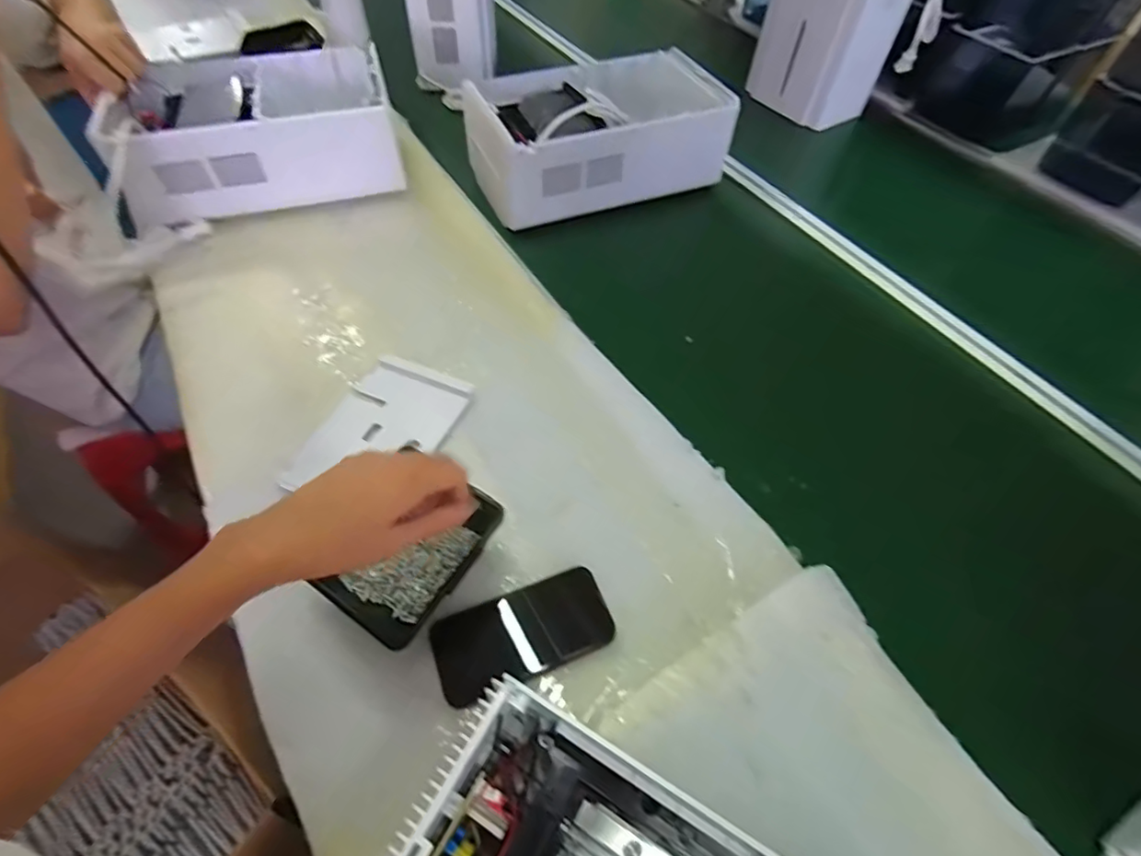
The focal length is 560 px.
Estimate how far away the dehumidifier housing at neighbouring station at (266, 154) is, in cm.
83.1
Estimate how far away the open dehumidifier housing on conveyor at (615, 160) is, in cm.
87.8
